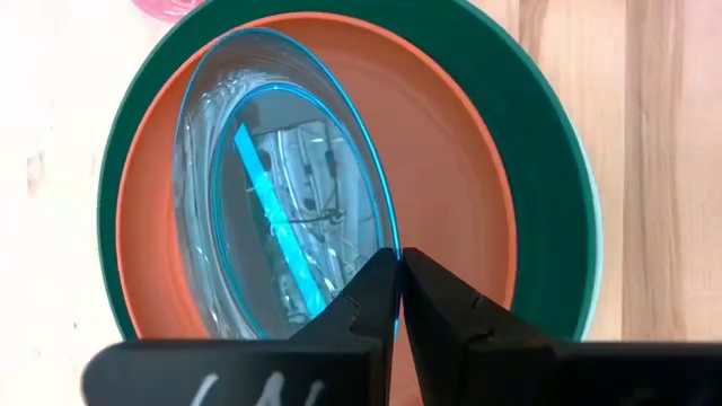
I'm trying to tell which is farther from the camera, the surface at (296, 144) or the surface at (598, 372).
surface at (296, 144)
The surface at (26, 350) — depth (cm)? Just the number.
30.5
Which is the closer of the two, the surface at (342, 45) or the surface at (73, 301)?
surface at (342, 45)
